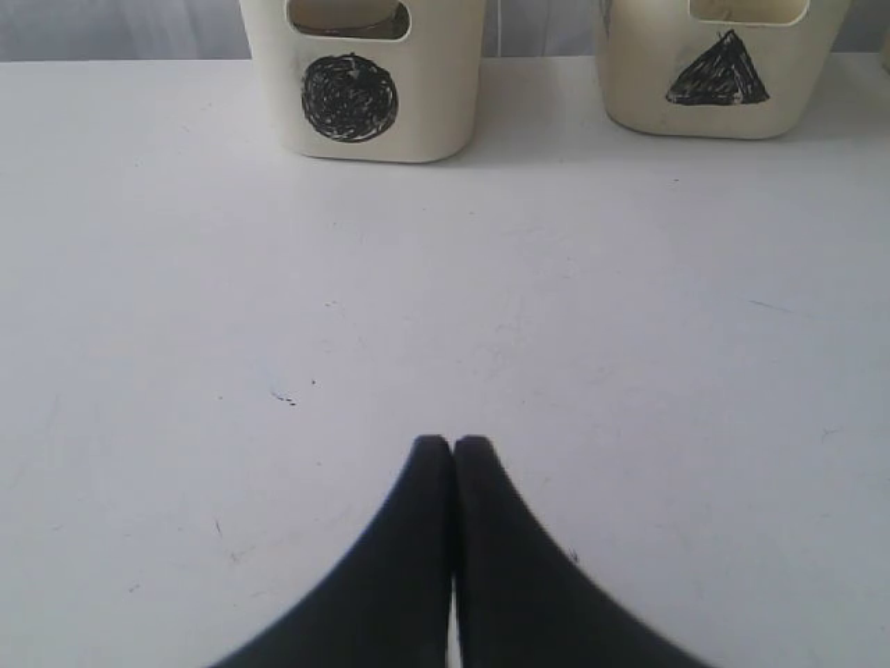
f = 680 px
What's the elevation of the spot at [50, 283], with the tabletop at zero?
0.0 cm
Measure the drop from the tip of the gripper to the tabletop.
14.5 cm
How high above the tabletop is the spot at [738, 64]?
7.1 cm
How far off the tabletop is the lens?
24.6 cm
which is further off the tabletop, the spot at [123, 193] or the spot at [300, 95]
the spot at [300, 95]
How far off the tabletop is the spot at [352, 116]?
4.2 cm
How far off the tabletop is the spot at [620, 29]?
8.3 cm
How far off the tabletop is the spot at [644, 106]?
3.0 cm
